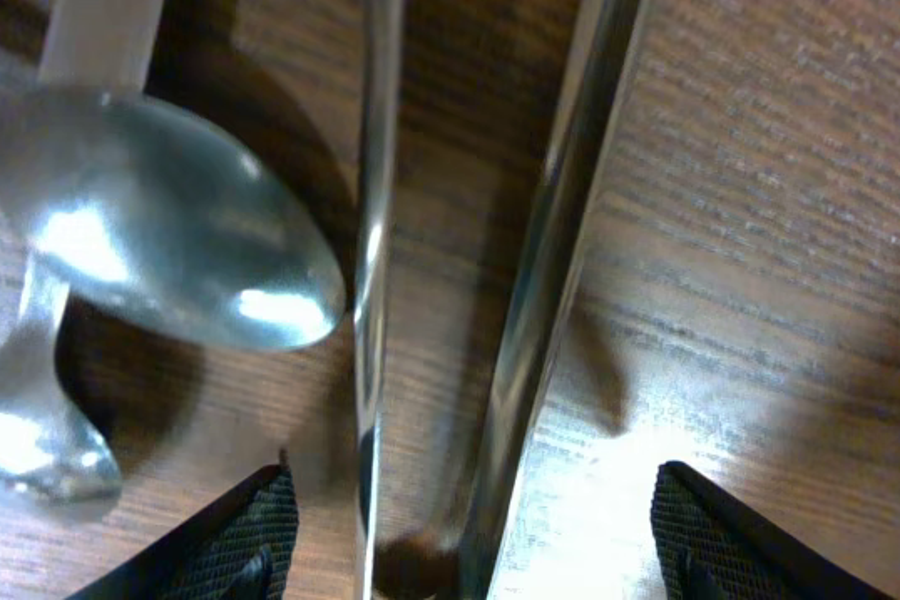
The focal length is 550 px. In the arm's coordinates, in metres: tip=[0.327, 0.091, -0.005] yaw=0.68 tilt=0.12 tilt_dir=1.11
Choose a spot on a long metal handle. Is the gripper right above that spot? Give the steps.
Long metal handle: pixel (546, 283)
Where the gripper would land: (469, 468)
Gap right in the image: about 0.012 m
Gap up in the image: about 0.038 m
Image right, in the arm's axes = (cos(yaw), sin(yaw)) = (cos(0.68), sin(0.68)) = (0.778, 0.629)
Image up, in the arm's axes = (-sin(yaw), cos(yaw)) = (-0.629, 0.778)
Move = gap right * image right + gap up * image up = 0.012 * (0.778, 0.629) + 0.038 * (-0.629, 0.778) = (-0.015, 0.037) m
Target = tip + move = (0.327, 0.091) + (-0.015, 0.037) = (0.312, 0.128) m
Distance to move = sqrt((-0.015)^2 + 0.037^2) = 0.040 m
Lined up (within 0.02 m)? 0.040 >= 0.02, so no
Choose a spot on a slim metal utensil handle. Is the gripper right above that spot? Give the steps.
Slim metal utensil handle: pixel (373, 159)
Where the gripper would land: (469, 468)
Gap right in the image: about -0.014 m
Gap up in the image: about 0.058 m
Image right, in the arm's axes = (cos(yaw), sin(yaw)) = (cos(0.68), sin(0.68)) = (0.778, 0.629)
Image up, in the arm's axes = (-sin(yaw), cos(yaw)) = (-0.629, 0.778)
Move = gap right * image right + gap up * image up = -0.014 * (0.778, 0.629) + 0.058 * (-0.629, 0.778) = (-0.047, 0.036) m
Target = tip + move = (0.327, 0.091) + (-0.047, 0.036) = (0.280, 0.127) m
Distance to move = sqrt((-0.047)^2 + 0.036^2) = 0.059 m
Lined up (within 0.02 m)? 0.059 >= 0.02, so no
